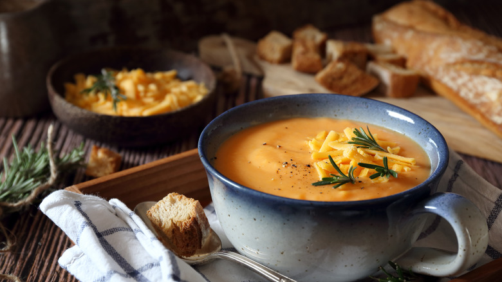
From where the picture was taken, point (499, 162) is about 57 centimetres away.
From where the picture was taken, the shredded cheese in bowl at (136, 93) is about 59 centimetres away.
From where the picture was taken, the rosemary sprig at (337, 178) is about 37 centimetres away.
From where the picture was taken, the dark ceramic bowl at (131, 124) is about 55 centimetres away.
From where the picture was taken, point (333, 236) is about 35 centimetres away.
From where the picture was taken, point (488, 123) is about 60 centimetres away.
